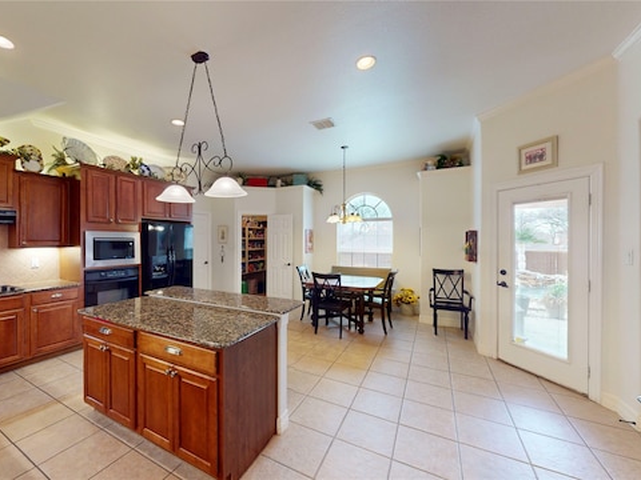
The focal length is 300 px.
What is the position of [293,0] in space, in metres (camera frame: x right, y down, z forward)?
(-0.18, -1.46, 1.82)

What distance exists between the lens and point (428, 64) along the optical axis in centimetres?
266

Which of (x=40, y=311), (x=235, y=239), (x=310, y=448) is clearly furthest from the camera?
(x=235, y=239)

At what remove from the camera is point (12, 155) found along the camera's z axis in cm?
271

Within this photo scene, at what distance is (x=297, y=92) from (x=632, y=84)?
102 inches

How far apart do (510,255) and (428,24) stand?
252cm

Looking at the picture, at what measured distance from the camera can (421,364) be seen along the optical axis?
3.50 metres

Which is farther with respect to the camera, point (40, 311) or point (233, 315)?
point (40, 311)

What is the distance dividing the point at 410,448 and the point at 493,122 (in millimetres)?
3429

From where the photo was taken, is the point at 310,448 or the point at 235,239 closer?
the point at 310,448

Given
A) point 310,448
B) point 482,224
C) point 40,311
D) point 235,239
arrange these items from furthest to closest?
point 235,239 > point 482,224 > point 40,311 > point 310,448

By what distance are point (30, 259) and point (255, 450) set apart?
11.3ft

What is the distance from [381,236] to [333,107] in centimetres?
325

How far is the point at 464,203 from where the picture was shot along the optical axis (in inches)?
195

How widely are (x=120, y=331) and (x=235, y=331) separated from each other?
85cm

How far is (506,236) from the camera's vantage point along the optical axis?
3.60 m

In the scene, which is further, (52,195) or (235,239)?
(235,239)

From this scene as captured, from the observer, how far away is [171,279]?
13.4 ft

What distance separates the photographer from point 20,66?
2160mm

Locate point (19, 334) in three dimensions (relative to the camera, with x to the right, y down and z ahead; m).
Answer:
(-3.07, 0.96, 2.65)

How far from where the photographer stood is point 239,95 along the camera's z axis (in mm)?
2925

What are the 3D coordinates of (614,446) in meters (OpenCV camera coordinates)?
(1.94, 1.39, 2.33)

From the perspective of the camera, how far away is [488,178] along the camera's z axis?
376 cm
